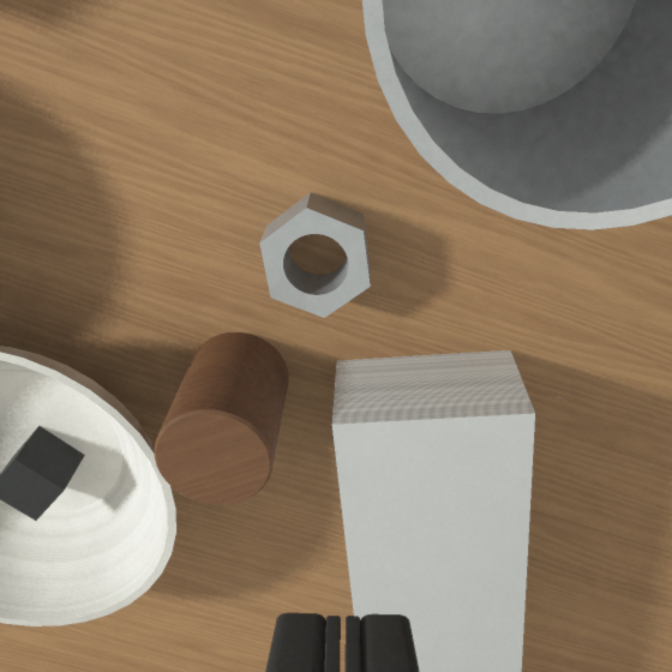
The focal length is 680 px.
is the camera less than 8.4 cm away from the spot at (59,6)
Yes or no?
No
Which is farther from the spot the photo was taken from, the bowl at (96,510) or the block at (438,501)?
The bowl
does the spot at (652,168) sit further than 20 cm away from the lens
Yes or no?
No
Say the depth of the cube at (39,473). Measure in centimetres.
24.5 cm
